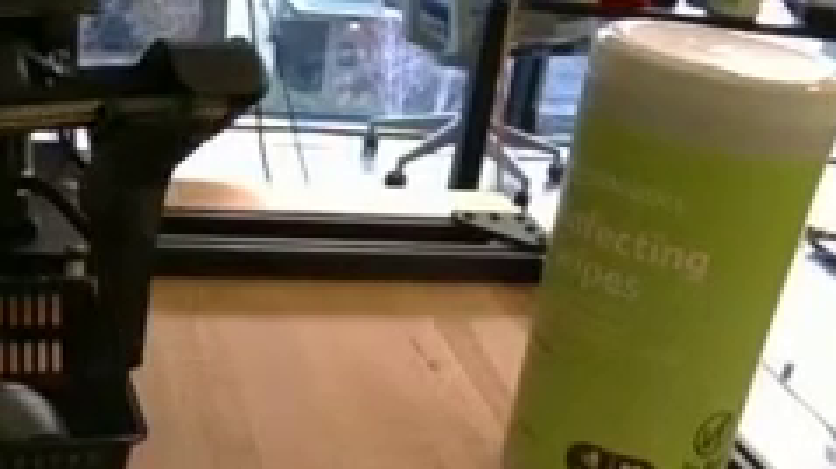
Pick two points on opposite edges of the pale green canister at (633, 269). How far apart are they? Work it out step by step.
Real size ≈ 9.6 cm
Endpoints: (551, 249), (775, 305)
Apparent size = √((775 - 551)² + (305 - 249)²) = 231 px
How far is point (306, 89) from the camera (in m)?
3.558
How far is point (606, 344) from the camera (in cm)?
48.5
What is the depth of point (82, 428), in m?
0.503
